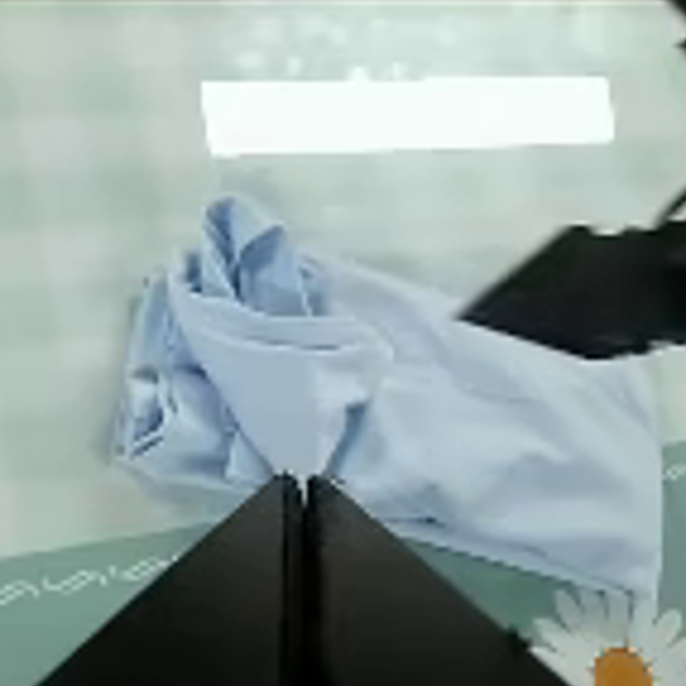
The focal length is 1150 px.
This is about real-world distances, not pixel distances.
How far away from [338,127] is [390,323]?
14.7 cm

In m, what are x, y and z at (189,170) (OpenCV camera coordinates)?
(-0.095, -0.107, 0.715)

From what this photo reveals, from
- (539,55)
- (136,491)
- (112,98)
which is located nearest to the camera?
(136,491)

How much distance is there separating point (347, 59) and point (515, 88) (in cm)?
12.7

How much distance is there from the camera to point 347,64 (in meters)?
0.795

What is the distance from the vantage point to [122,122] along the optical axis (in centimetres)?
71.5

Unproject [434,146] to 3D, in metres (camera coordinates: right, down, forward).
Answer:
(0.062, -0.134, 0.786)

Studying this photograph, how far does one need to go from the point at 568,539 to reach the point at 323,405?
0.164 m

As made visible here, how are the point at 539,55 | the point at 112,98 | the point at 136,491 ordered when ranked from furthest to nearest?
the point at 539,55
the point at 112,98
the point at 136,491

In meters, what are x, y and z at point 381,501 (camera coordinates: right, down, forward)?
(0.022, 0.089, 0.652)

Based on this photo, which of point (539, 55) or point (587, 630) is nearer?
point (587, 630)

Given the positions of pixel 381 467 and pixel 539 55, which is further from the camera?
pixel 539 55

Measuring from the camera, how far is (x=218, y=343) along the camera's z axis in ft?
2.181

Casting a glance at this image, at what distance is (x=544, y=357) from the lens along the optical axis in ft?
2.399

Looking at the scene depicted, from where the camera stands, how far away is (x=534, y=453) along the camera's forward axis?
0.698 m

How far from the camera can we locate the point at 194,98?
74.1 centimetres

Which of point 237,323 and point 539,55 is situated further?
point 539,55

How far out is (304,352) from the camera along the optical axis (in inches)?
26.75

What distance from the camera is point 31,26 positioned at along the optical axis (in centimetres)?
72.8

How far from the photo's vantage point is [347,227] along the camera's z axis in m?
0.732

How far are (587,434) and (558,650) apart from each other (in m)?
0.139

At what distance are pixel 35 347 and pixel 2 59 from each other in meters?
0.199

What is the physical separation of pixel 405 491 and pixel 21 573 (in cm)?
21.7
